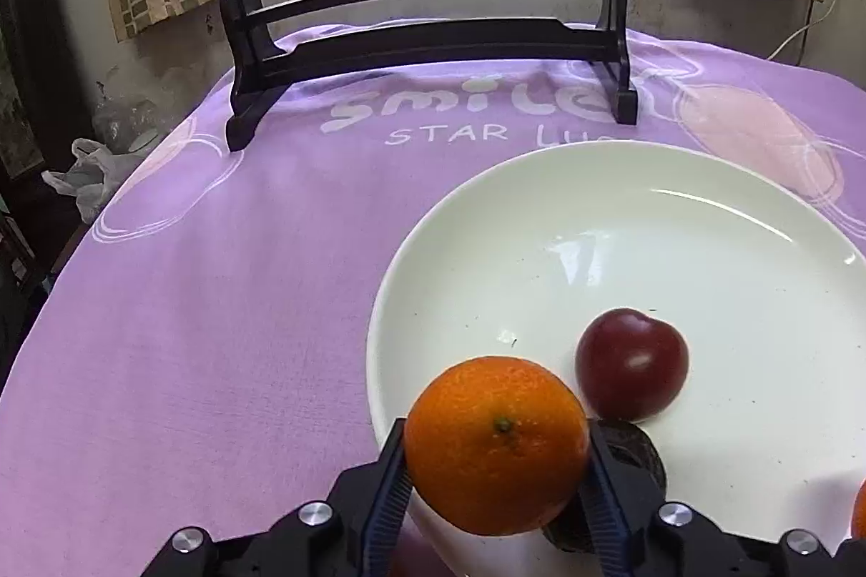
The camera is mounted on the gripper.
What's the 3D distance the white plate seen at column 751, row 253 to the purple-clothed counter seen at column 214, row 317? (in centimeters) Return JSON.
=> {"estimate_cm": 30}
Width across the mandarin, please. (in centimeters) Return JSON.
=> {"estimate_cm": 4}
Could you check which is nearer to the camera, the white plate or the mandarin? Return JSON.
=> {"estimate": "mandarin"}
